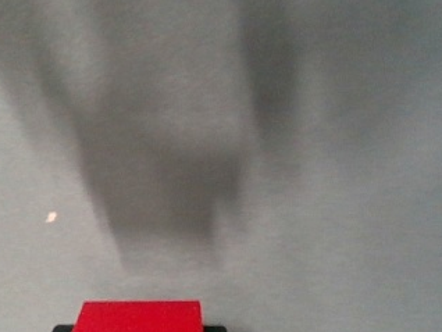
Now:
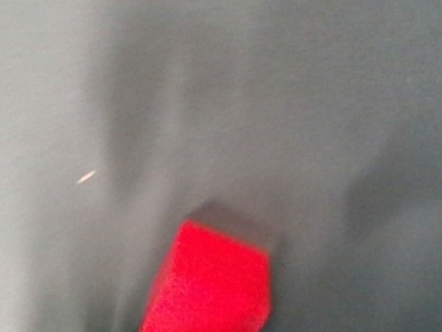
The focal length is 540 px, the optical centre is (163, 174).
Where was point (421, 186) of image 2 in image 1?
[418, 99]
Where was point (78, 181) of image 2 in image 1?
[47, 219]
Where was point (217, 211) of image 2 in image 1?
[203, 200]
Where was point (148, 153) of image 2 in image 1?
[105, 167]
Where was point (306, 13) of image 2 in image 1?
out of view
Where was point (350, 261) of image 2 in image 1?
[366, 203]
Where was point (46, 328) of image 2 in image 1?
out of view
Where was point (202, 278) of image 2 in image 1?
moved
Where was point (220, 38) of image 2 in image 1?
[131, 17]
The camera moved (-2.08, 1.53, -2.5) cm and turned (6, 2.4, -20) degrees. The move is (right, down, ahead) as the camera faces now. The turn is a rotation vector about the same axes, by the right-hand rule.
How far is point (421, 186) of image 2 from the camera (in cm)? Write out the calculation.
In image 1: (418, 99)
Lens distortion: small
With the camera's turn undone = (418, 99) rotated by (-6, -2.4, 20) degrees = (391, 242)
Shift in y = 242 - 186 = 56 px
Pixels from centre = 242 - 174 = 68 px
Depth = (focal length × move down - pixels from centre × move ahead) / shift = (540 × 1.53 - 68 × (-2.5)) / 56 = (826.2 - (-170)) / 56 = 996.2 / 56 = 17.8 cm
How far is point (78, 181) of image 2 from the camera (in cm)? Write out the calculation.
In image 1: (47, 219)
Lens distortion: small
With the camera's turn undone = (47, 219) rotated by (-6, -2.4, 20) degrees = (4, 229)
Shift in x = 4 - 78 = -74 px
Pixels from centre = 4 - 163 = -159 px
Depth = (focal length × move right - pixels from centre × move ahead) / shift = (540 × (-2.08) - (-159) × (-2.5)) / (-74) = (-1123.2 - 397.5) / (-74) = -1520.7 / (-74) = 20.6 cm
